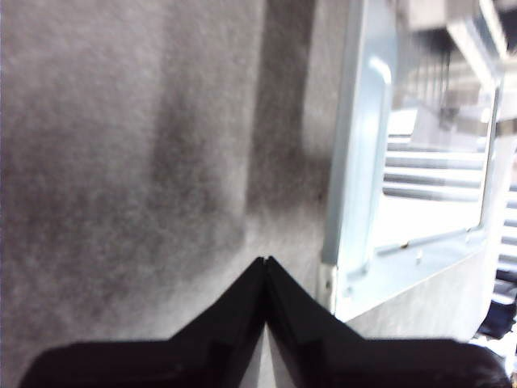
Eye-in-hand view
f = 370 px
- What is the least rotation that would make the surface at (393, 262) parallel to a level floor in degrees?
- ~37°
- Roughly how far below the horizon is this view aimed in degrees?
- ~40°
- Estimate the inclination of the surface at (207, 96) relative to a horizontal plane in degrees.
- ~0°
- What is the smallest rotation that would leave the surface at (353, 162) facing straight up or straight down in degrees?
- ~7°
